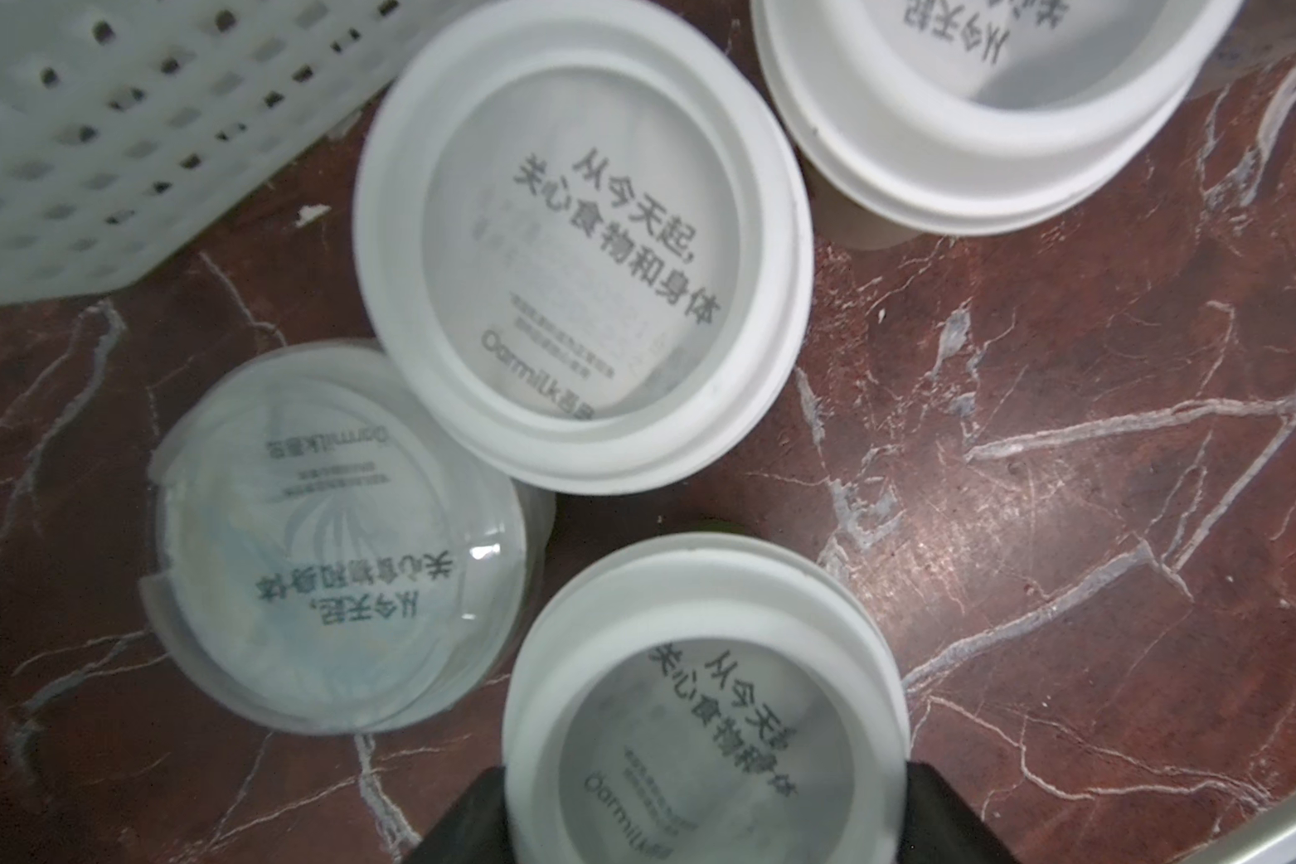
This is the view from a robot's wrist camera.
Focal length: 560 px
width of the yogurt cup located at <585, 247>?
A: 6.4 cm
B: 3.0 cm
A
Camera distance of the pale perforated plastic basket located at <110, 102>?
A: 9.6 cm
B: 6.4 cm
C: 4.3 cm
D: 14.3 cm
A
